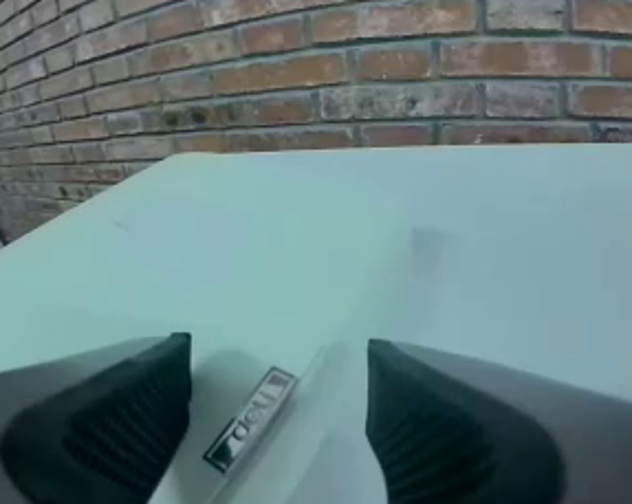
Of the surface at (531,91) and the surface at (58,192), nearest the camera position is the surface at (531,91).
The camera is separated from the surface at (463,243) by 10.7 inches.
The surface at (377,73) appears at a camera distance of 17.3 inches.
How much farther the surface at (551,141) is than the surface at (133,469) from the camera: 14.5 inches.
